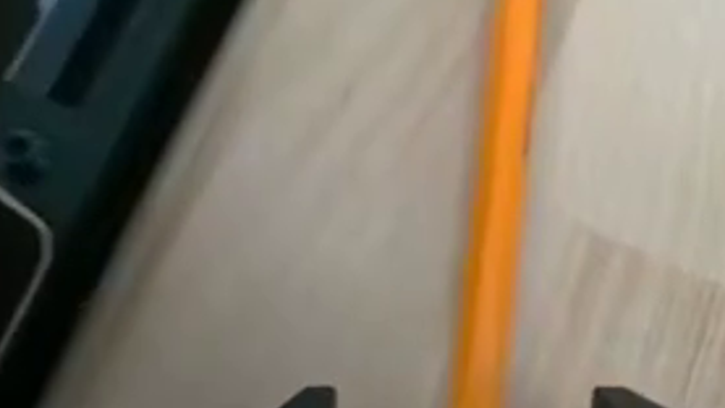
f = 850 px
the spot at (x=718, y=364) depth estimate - 12.3 centimeters
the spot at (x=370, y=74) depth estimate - 14.2 centimeters
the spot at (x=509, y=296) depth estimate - 12.7 centimeters
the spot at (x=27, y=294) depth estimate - 11.5 centimeters
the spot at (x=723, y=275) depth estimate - 12.8 centimeters
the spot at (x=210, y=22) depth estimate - 14.5 centimeters
